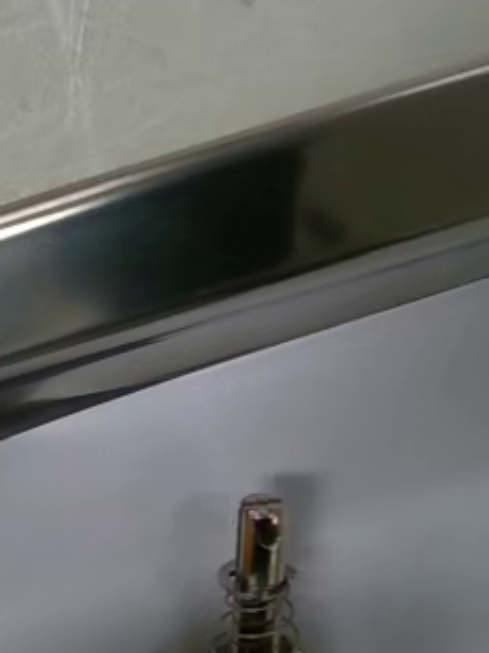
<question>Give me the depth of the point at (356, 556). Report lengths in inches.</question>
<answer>The point at (356, 556) is at a depth of 4.2 inches.</answer>
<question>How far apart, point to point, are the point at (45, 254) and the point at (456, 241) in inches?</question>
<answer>Straight-line distance, the point at (45, 254) to the point at (456, 241): 1.4 inches.</answer>
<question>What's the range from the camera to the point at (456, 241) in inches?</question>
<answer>Measured from the camera, the point at (456, 241) is 2.9 inches away.</answer>
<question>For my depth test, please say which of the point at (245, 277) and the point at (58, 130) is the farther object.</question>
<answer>Comparing the point at (58, 130) and the point at (245, 277), the more distant object is the point at (58, 130).</answer>
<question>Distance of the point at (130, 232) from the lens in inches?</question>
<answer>Along the camera's viewing axis, the point at (130, 232) is 2.7 inches out.</answer>
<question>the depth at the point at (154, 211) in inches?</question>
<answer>In camera coordinates, the point at (154, 211) has a depth of 2.7 inches.</answer>
